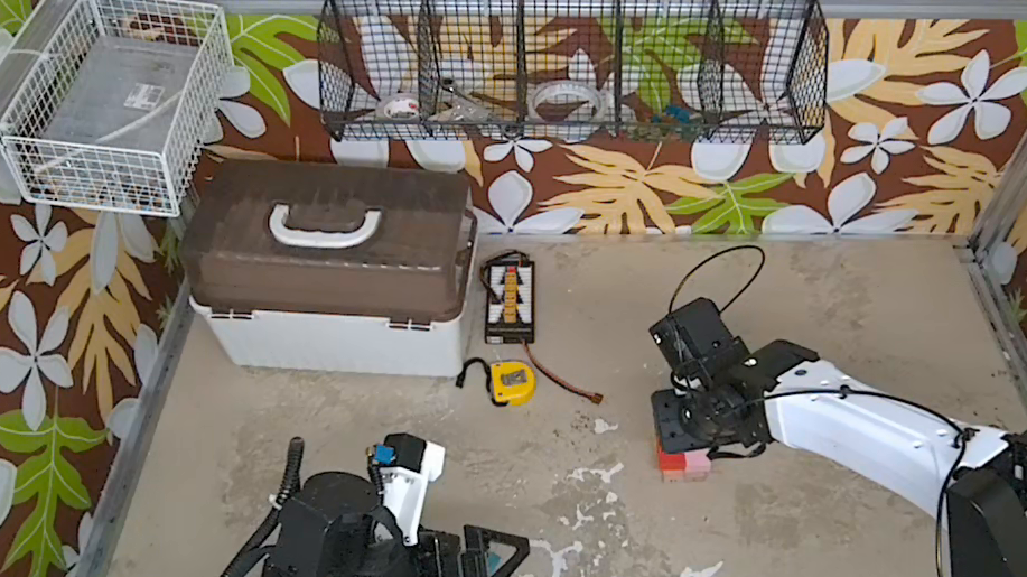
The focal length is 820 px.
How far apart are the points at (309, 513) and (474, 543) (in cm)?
14.9
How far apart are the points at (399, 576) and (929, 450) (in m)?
0.406
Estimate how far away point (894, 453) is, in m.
0.554
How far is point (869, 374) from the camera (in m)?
1.094
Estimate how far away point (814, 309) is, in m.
1.148
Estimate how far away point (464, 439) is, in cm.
101.9
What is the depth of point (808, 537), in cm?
93.7
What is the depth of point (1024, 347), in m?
1.169
